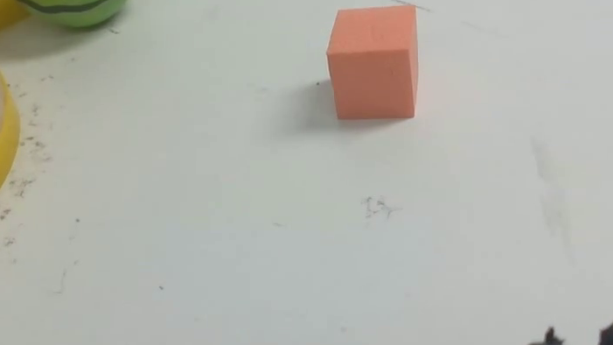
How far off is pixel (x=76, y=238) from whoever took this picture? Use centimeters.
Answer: Pixel (x=76, y=238) sits about 33.0 cm away.
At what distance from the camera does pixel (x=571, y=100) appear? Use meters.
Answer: Roughly 0.343 m.
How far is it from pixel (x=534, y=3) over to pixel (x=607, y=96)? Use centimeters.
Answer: I get 8.1 cm.
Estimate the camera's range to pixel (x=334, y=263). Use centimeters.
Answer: Roughly 29.6 cm.
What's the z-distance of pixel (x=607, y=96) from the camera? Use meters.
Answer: Looks like 0.340 m.
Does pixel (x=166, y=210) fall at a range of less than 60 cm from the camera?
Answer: yes
